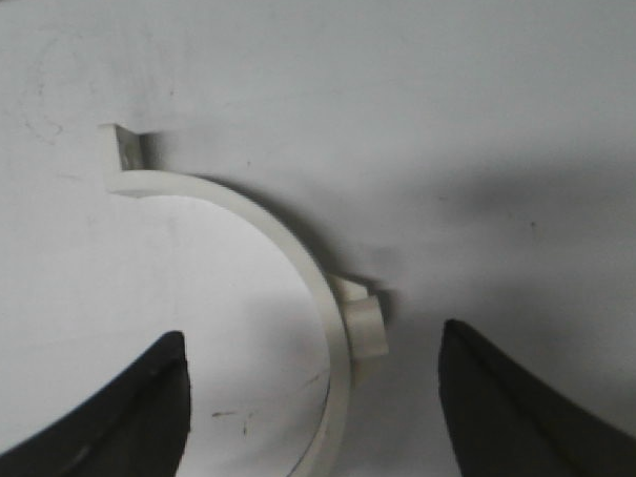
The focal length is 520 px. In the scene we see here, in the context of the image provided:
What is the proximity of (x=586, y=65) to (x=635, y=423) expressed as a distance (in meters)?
0.119

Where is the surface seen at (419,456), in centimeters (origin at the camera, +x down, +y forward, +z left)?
(7.1, 17.3, -3.3)

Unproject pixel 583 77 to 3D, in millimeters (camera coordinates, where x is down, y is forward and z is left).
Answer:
(-54, 175, -89)

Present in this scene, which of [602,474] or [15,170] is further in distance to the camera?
[15,170]

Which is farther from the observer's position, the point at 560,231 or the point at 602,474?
the point at 560,231

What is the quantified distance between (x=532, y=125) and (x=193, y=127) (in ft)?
0.374

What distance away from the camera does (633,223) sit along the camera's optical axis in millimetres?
173

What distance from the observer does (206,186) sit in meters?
0.153

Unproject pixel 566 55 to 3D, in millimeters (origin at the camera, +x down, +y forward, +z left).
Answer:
(-62, 175, -83)

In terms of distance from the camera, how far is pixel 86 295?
175mm

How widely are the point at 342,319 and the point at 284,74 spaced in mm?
85

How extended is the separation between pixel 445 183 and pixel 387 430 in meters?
0.084

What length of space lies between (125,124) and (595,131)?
0.158 metres

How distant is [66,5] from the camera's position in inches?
7.01

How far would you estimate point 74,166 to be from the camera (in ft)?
0.578

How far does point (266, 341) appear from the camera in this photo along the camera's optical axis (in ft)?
0.569

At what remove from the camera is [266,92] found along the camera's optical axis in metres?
0.175

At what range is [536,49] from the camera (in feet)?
0.575

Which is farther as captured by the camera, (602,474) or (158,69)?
(158,69)

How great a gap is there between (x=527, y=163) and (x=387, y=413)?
9.5 centimetres

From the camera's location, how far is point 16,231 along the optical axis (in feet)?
0.578
